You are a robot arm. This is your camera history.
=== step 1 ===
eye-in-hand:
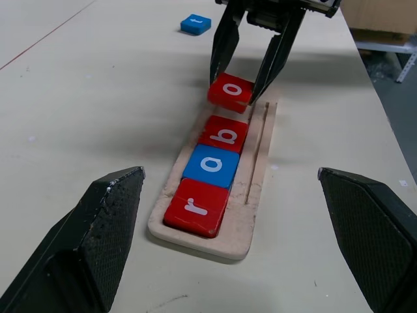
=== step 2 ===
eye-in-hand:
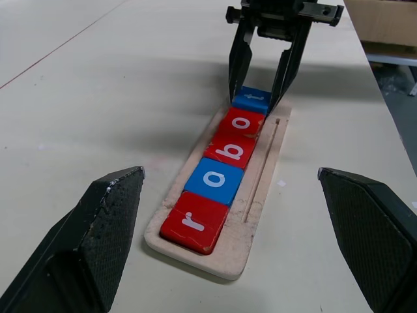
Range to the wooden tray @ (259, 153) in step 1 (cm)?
18.9cm
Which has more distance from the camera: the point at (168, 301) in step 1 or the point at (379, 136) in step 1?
the point at (379, 136) in step 1
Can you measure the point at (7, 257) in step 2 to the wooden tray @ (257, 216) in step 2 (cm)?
14.6cm
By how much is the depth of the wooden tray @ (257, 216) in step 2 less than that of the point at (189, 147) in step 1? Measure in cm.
3.2cm
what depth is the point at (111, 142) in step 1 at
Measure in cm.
19.8cm
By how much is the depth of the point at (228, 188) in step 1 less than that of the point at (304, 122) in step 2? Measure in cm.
6.9cm
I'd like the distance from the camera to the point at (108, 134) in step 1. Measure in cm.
20.4cm
